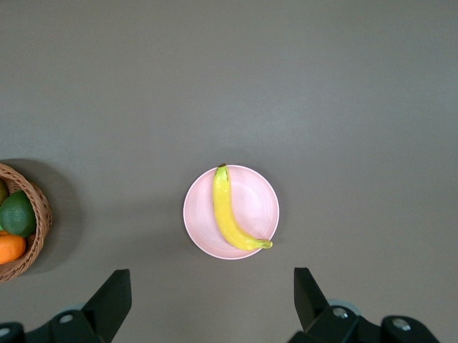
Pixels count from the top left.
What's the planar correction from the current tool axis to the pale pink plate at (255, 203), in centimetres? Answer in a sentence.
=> It's 6.7 centimeters right and 5.4 centimeters down.
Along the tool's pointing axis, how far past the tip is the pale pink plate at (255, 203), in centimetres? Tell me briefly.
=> Close to 42.0 centimeters.
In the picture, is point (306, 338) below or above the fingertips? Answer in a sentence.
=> Point (306, 338) appears below the fingertips in the picture.
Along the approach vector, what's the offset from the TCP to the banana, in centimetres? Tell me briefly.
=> The banana: 39.2 centimeters.
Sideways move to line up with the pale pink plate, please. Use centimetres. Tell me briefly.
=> Looks like 6.7 centimeters right.
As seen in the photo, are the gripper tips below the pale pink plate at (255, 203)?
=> Yes.
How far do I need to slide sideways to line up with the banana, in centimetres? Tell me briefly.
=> From here, 2.9 centimeters right.
